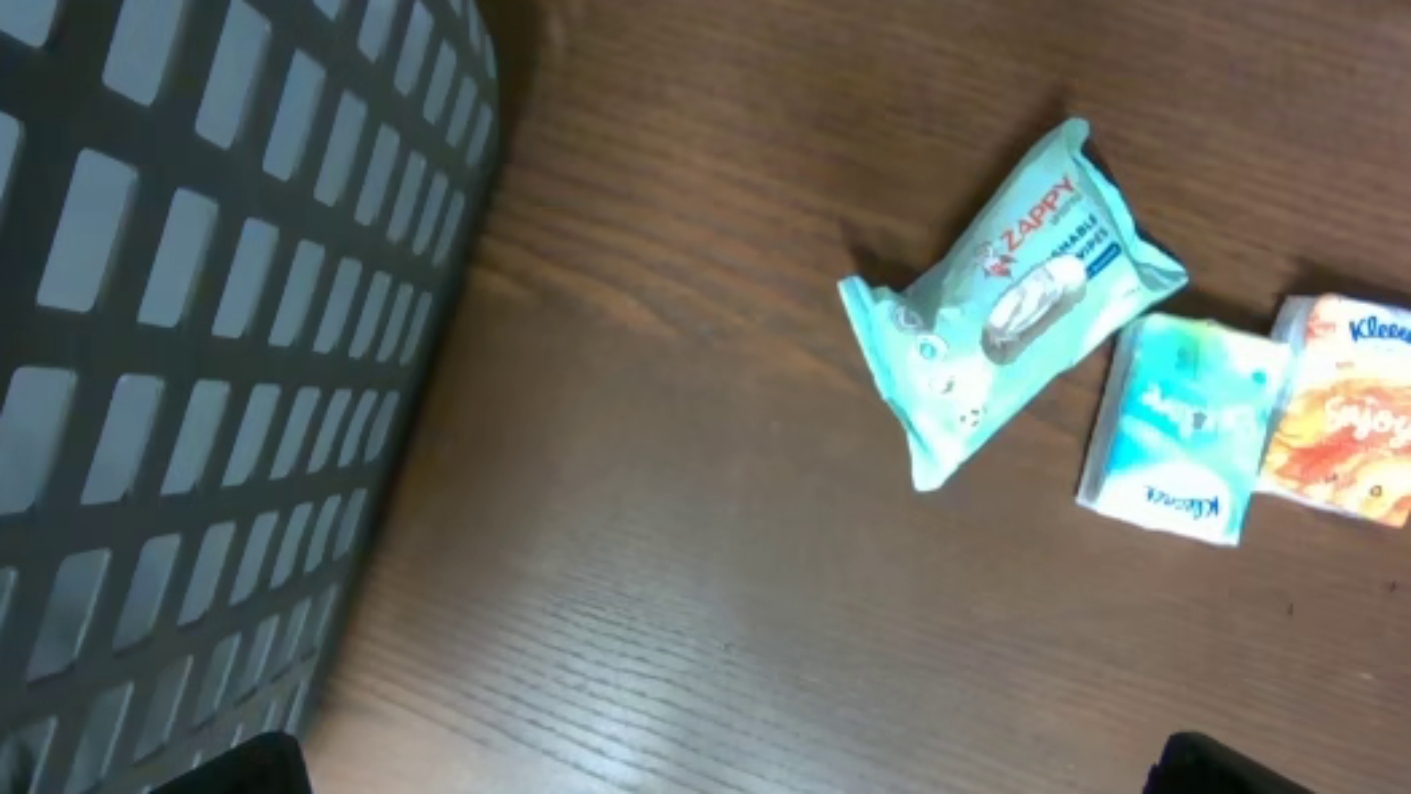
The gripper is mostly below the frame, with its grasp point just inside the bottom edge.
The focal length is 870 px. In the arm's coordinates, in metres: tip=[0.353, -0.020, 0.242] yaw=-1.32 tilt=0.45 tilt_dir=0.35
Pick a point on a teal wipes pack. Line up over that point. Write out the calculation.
Teal wipes pack: at (1050, 274)
Spot straight below the gripper: (749, 557)
Gap right in the image ≈ 0.101 m
Gap up in the image ≈ 0.102 m
Image right, in the arm's axes = (cos(yaw), sin(yaw)) = (cos(-1.32), sin(-1.32)) = (0.248, -0.969)
Image up, in the arm's axes = (-sin(yaw), cos(yaw)) = (0.969, 0.248)
Move = gap right × image right + gap up × image up = 0.101 × (0.248, -0.969) + 0.102 × (0.969, 0.248) = (0.124, -0.073) m
Target = tip + move = (0.353, -0.020) + (0.124, -0.073) = (0.477, -0.093) m
Length of the move = √(0.124² + (-0.073)²) = 0.144 m
Lined up before moving (within 0.02 m)? 0.144 ≥ 0.02, so no
